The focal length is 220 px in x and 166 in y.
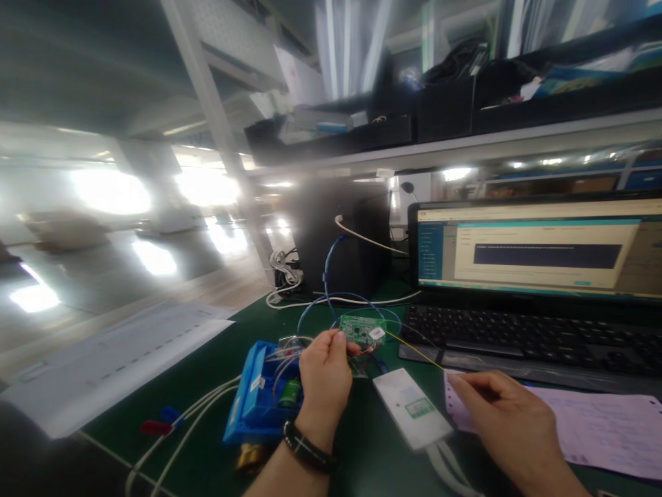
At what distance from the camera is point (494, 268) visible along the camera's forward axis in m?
0.41

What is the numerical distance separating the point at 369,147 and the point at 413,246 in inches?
10.97

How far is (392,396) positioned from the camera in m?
0.30

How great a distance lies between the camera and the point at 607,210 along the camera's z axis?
301 mm

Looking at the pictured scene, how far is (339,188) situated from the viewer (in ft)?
1.53

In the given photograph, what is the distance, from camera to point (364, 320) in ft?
1.01

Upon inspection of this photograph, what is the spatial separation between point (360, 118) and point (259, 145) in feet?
0.73

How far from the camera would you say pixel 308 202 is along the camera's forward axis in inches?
20.22

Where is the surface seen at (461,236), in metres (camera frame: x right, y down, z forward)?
(0.268, -0.032, 0.422)

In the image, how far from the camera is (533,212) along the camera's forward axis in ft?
1.15

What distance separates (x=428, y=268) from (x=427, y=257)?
3.6cm

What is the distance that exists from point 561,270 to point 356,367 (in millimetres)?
434

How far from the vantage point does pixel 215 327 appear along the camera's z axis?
0.58 meters

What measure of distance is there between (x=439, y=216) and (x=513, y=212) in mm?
125

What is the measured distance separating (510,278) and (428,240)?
19.2cm

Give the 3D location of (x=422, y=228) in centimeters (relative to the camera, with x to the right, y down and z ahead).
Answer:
(19.7, -5.8, 45.2)

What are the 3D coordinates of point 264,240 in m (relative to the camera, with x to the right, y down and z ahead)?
(-0.178, -0.030, 0.618)

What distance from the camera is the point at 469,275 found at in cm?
44.2
